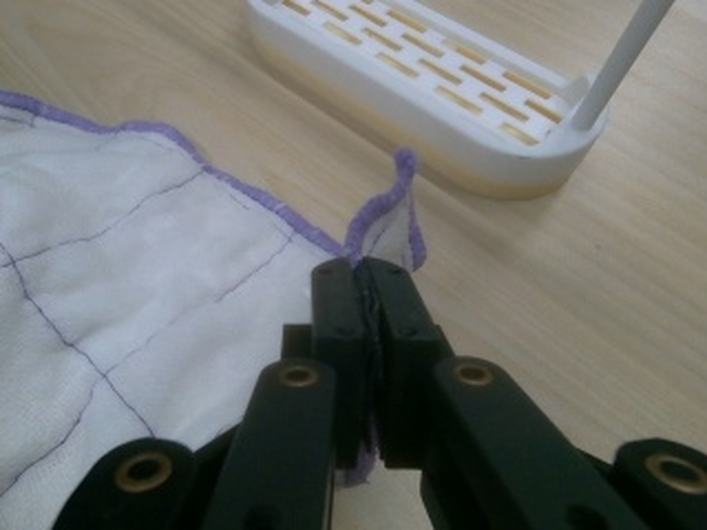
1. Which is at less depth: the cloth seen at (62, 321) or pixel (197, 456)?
pixel (197, 456)
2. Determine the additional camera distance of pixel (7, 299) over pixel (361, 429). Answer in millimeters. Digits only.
54
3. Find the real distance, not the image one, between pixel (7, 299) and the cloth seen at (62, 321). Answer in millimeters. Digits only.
17
